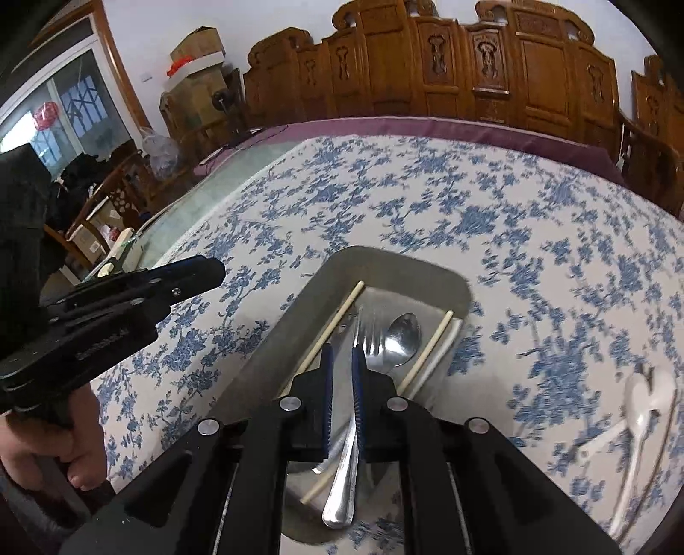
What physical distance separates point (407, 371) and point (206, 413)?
0.625ft

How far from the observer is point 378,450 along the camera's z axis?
6.5cm

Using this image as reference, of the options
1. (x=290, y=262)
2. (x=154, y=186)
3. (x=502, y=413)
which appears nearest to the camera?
(x=502, y=413)

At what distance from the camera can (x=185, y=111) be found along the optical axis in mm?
1244

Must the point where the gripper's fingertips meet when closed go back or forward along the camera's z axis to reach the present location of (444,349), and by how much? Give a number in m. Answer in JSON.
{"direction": "forward", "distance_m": 0.063}

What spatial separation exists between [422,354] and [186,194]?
0.76 metres

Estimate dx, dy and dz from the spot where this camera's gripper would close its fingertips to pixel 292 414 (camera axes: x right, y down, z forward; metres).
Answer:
(-0.016, 0.002, -0.055)

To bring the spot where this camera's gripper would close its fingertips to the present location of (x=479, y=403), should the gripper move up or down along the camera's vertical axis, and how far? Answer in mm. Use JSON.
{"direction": "down", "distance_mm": 50}

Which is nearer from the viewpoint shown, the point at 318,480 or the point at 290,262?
the point at 318,480

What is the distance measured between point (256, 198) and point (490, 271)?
415mm

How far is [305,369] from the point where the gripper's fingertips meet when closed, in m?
0.10

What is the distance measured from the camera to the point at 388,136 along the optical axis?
51.4 centimetres

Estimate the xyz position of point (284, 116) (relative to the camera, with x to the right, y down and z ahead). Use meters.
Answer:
(-0.346, -1.055, 1.346)

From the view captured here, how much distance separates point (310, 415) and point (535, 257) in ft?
0.92

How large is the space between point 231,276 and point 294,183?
0.23 metres

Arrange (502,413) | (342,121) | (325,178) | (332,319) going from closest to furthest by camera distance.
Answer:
(502,413), (332,319), (325,178), (342,121)

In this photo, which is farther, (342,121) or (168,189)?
(168,189)

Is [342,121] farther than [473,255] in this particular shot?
Yes

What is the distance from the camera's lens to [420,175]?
1.242ft

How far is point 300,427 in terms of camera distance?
0.07 meters

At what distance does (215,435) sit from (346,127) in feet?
3.95

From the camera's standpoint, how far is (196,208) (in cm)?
54.6

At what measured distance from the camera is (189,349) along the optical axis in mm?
266

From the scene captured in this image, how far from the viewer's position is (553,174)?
1.036 feet

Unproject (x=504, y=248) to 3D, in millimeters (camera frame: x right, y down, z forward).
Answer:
(180, -44, 248)

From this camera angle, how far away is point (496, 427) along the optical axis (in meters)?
0.15

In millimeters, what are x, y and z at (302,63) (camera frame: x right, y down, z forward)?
(-214, -1254, 1056)
